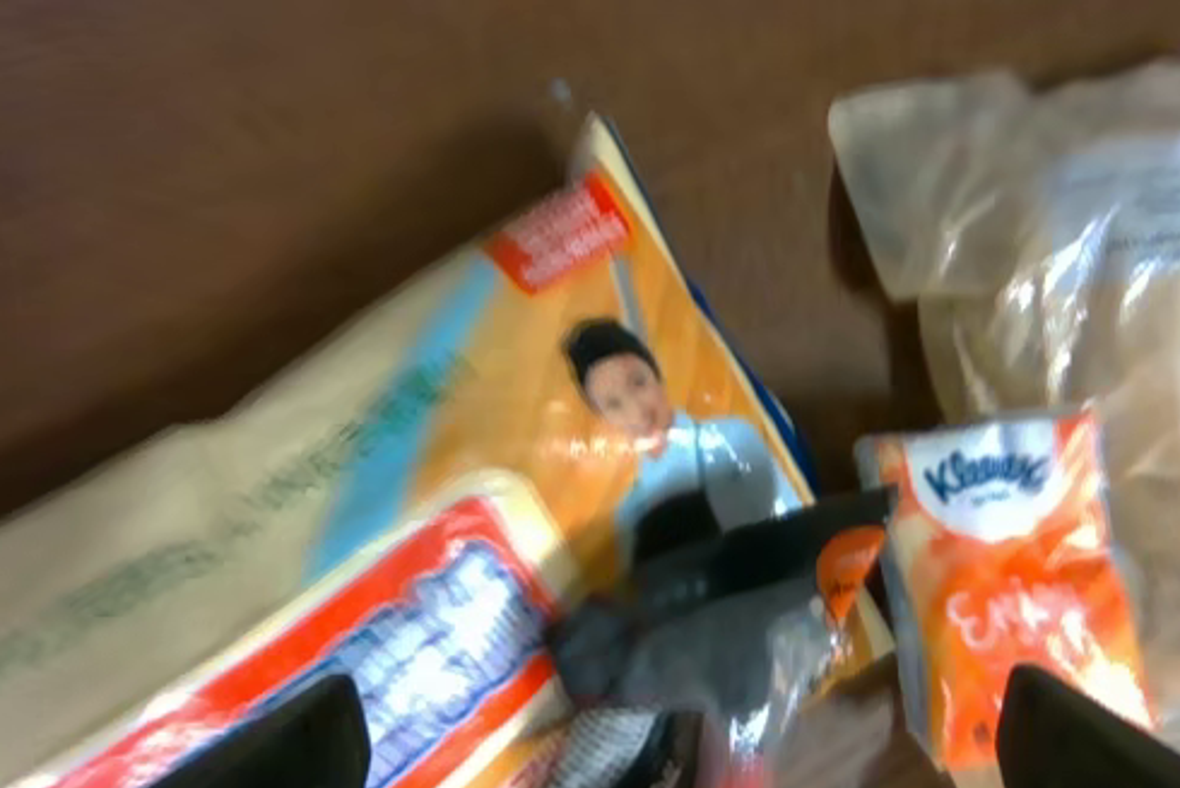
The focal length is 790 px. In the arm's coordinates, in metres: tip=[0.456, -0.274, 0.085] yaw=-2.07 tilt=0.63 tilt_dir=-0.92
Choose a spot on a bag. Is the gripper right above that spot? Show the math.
Bag: at (362, 528)
Going straight down, the gripper lands at: (612, 655)
Gap right in the picture ~ -0.042 m
Gap up in the picture ~ 0.021 m
Picture right, in the arm's axes = (cos(yaw), sin(yaw)) = (cos(-2.07), sin(-2.07)) = (-0.479, -0.878)
Picture up, in the arm's axes = (-sin(yaw), cos(yaw)) = (0.878, -0.479)
Move = gap right * picture right + gap up * picture up = -0.042 * (-0.479, -0.878) + 0.021 * (0.878, -0.479) = (0.039, 0.027) m
Target = tip + move = (0.456, -0.274) + (0.039, 0.027) = (0.495, -0.247) m
Distance to move = sqrt(0.039**2 + 0.027**2) = 0.047 m
Lined up (within 0.02 m)? 0.047 >= 0.02, so no
